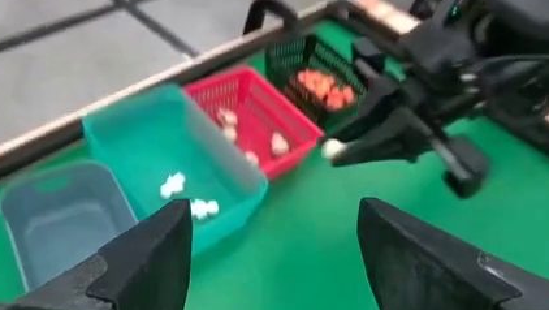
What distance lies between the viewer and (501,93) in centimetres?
36.5

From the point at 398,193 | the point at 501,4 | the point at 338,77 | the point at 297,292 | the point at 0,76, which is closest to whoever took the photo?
the point at 501,4

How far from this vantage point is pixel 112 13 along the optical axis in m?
2.126

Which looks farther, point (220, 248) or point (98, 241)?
point (220, 248)

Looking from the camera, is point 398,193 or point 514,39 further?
point 398,193

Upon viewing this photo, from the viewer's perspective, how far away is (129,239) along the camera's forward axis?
0.261ft

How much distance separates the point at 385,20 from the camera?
86.2 centimetres

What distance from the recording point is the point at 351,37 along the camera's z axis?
32.00 inches

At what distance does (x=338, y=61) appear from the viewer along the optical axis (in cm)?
66.3

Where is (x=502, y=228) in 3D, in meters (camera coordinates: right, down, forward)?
(0.296, 0.096, 0.577)

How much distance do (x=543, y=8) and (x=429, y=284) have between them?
32.4 centimetres

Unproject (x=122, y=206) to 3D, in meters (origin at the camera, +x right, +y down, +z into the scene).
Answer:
(-0.148, 0.050, 0.400)

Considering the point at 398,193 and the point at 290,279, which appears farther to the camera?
the point at 398,193

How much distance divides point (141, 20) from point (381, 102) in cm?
204.8

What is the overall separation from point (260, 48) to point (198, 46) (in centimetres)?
152.0

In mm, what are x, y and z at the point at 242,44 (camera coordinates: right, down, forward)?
(-52, -175, 668)

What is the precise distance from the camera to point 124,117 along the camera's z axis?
480 mm

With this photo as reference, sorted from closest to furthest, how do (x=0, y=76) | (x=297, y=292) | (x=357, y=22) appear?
1. (x=297, y=292)
2. (x=357, y=22)
3. (x=0, y=76)

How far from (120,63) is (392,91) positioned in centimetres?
174.8

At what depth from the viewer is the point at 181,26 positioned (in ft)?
7.205

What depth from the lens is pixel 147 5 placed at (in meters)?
2.245

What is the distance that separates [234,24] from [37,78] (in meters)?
1.098

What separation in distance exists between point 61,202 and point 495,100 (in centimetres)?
41.6
